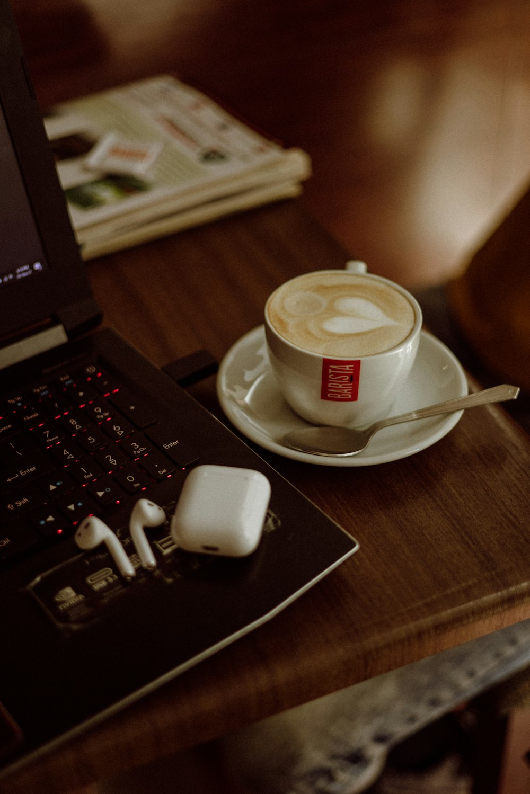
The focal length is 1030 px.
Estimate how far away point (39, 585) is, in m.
0.523
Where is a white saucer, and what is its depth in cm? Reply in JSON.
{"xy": [276, 416], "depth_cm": 62.5}
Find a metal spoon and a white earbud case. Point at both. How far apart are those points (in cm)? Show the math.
Metal spoon: pixel (363, 437), depth ≈ 59.6 cm
White earbud case: pixel (221, 510), depth ≈ 52.1 cm
Gap across the image ≈ 8.6 cm
Depth gap = 59.6 - 52.1 = 7.5 cm
Distance = √(gap across the image² + depth gap²) = √(8.6² + 7.5²) = 11.4 cm
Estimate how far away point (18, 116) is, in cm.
60.8
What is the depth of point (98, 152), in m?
0.845
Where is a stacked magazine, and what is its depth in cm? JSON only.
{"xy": [161, 163], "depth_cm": 84.1}
